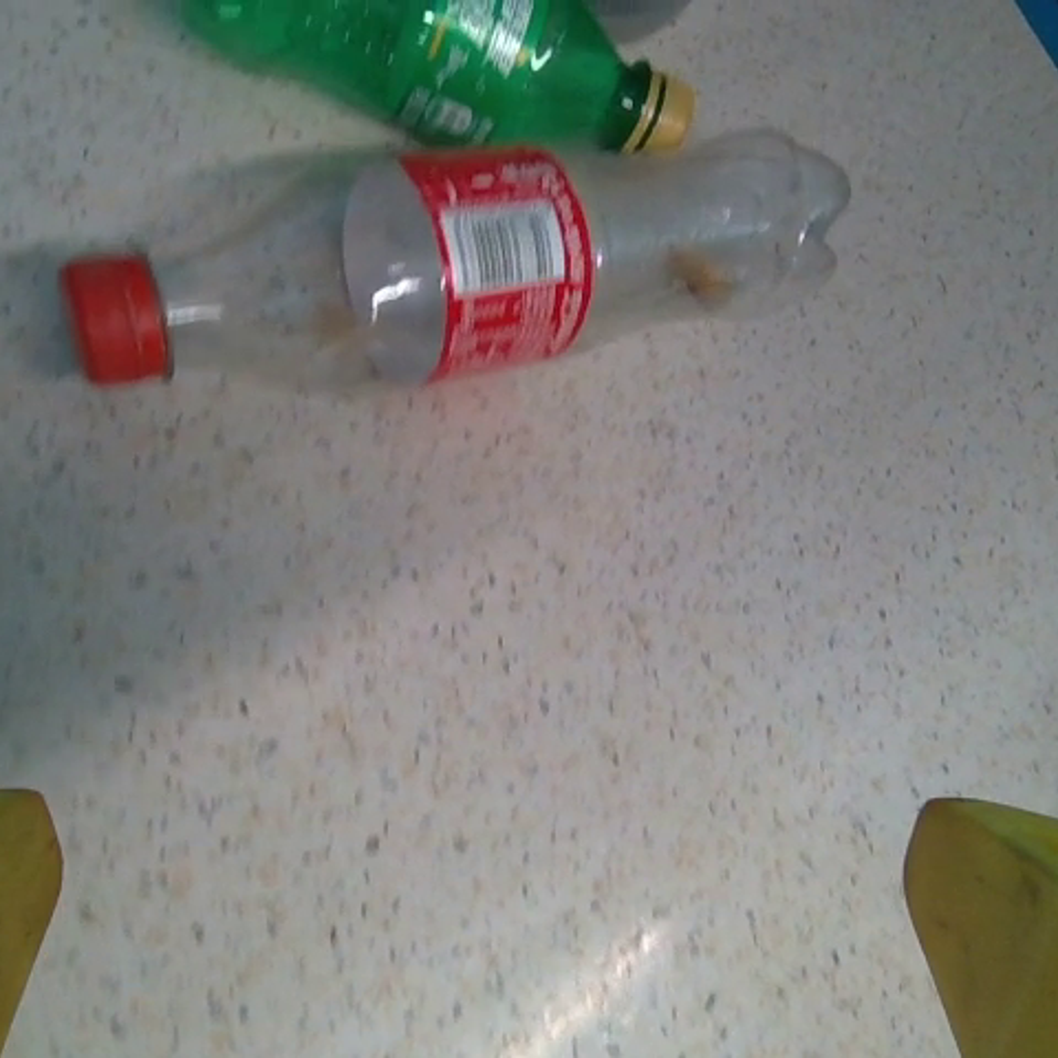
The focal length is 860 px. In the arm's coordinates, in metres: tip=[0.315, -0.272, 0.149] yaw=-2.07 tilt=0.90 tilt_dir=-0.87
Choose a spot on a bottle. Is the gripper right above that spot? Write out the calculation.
Bottle: at (459, 71)
Going straight down, the gripper lands at: (259, 837)
Gap right in the image ≈ 0.031 m
Gap up in the image ≈ 0.211 m
Image right, in the arm's axes = (cos(yaw), sin(yaw)) = (cos(-2.07), sin(-2.07)) = (-0.479, -0.878)
Image up, in the arm's axes = (-sin(yaw), cos(yaw)) = (0.878, -0.479)
Move = gap right · image right + gap up · image up = 0.031 · (-0.479, -0.878) + 0.211 · (0.878, -0.479) = (0.170, -0.128) m
Goal = tip + move = (0.315, -0.272) + (0.170, -0.128) = (0.485, -0.400) m
Length of the move = √(0.170² + (-0.128)²) = 0.213 m
Lined up (within 0.02 m)? 0.213 ≥ 0.02, so no
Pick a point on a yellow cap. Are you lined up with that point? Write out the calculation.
Yellow cap: at (666, 115)
Going straight down, the gripper lands at: (259, 837)
Gap right in the image ≈ 0.103 m
Gap up in the image ≈ 0.222 m
Image right, in the arm's axes = (cos(yaw), sin(yaw)) = (cos(-2.07), sin(-2.07)) = (-0.479, -0.878)
Image up, in the arm's axes = (-sin(yaw), cos(yaw)) = (0.878, -0.479)
Move = gap right · image right + gap up · image up = 0.103 · (-0.479, -0.878) + 0.222 · (0.878, -0.479) = (0.146, -0.197) m
Goal = tip + move = (0.315, -0.272) + (0.146, -0.197) = (0.461, -0.469) m
Length of the move = √(0.146² + (-0.197)²) = 0.245 m
Lined up (within 0.02 m)? 0.245 ≥ 0.02, so no
